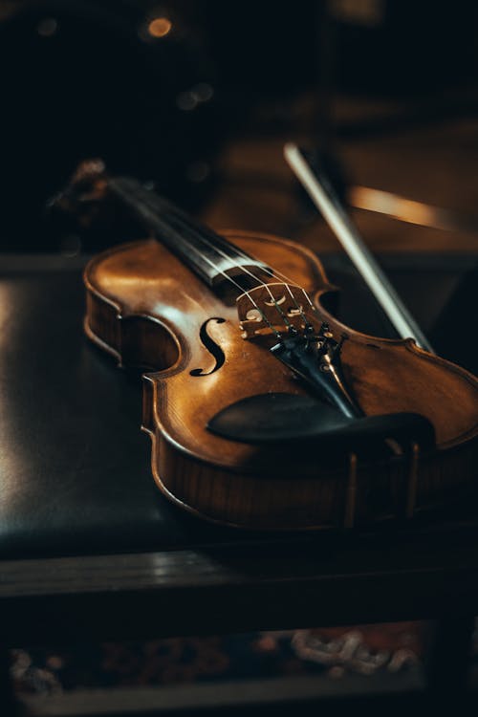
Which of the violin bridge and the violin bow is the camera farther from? the violin bow
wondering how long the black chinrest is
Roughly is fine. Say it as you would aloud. eleven centimetres
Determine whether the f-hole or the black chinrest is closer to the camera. the black chinrest
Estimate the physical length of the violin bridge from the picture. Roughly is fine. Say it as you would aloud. four centimetres
